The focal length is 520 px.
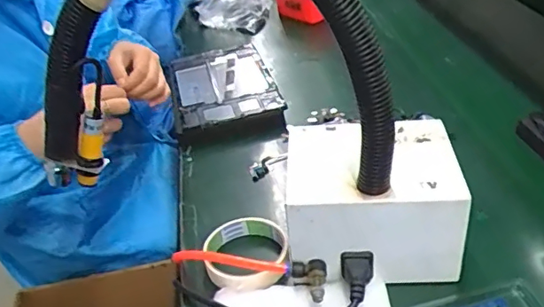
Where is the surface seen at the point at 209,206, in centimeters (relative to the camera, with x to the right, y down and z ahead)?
(-7.4, 6.3, 61.7)

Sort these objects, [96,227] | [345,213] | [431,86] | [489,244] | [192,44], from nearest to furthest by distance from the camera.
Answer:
[345,213] → [489,244] → [96,227] → [431,86] → [192,44]

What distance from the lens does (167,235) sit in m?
0.792

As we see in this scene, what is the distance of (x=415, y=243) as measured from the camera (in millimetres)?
463

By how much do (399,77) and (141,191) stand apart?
0.483 meters

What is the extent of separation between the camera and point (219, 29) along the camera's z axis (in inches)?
42.03

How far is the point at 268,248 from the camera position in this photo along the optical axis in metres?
0.555

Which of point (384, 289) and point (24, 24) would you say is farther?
point (24, 24)

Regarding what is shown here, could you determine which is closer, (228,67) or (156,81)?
(156,81)

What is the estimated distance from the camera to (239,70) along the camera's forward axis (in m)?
0.836

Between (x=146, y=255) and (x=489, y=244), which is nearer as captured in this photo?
(x=489, y=244)

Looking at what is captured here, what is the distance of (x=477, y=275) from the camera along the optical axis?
0.490 meters

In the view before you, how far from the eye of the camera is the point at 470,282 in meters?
0.485

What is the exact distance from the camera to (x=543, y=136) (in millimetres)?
654

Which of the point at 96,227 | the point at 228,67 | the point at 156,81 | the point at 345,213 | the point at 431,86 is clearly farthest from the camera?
the point at 431,86

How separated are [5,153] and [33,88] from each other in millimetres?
123

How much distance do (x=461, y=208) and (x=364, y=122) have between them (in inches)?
4.41

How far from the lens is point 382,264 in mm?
480

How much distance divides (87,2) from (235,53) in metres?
0.524

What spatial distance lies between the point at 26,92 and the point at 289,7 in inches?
22.76

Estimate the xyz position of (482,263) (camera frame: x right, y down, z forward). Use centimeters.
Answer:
(20.3, 10.6, 50.1)

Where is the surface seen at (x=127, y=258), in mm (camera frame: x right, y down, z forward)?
(-212, 153, 760)

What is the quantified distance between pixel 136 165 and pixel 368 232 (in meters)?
0.494
